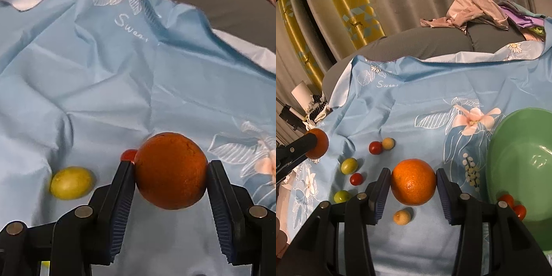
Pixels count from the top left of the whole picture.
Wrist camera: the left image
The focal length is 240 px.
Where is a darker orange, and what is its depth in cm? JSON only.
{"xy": [170, 171], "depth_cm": 11.0}
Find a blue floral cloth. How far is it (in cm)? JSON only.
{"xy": [81, 72], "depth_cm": 35.2}
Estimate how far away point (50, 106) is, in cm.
25.4
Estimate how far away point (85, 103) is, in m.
0.294
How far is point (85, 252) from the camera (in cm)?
6.1
